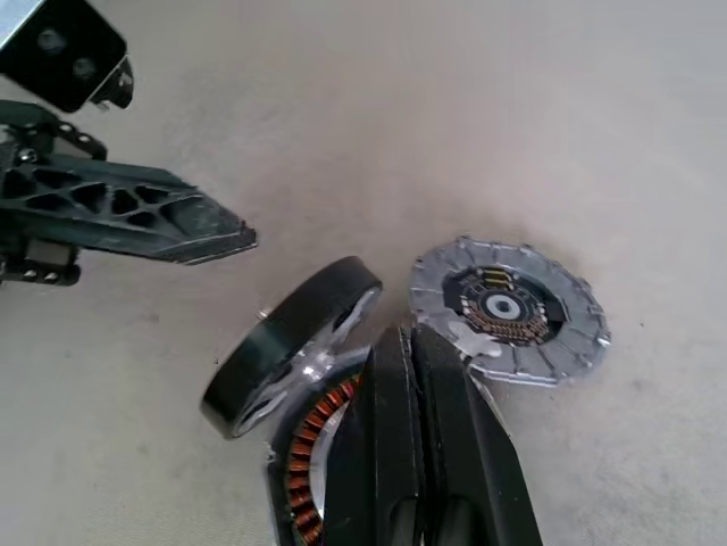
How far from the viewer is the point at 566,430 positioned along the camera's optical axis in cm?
18.0

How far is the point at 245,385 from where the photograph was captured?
138mm

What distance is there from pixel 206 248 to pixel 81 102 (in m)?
0.078

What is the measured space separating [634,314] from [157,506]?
22.6 centimetres

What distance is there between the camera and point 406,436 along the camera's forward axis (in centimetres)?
6.7

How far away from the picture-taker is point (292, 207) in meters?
0.280

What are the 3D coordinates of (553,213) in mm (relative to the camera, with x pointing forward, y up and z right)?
(250, 33, 111)

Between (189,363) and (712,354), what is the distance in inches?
9.37

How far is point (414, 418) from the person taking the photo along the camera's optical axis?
0.233 feet

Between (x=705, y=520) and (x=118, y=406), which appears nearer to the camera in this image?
(x=705, y=520)

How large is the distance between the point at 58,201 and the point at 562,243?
0.733 feet

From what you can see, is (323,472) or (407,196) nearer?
(323,472)

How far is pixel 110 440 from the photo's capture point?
0.202 m

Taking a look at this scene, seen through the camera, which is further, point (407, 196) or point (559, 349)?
point (407, 196)

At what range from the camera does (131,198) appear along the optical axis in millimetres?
138

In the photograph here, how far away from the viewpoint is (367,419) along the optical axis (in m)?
0.071

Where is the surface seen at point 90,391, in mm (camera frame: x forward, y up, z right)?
(219, -58, -130)
